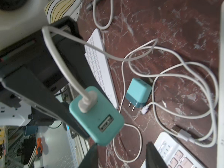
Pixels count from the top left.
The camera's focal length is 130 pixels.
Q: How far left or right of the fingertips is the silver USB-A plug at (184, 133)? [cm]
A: 9.9 cm right
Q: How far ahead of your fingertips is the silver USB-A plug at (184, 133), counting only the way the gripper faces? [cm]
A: approximately 8.4 cm
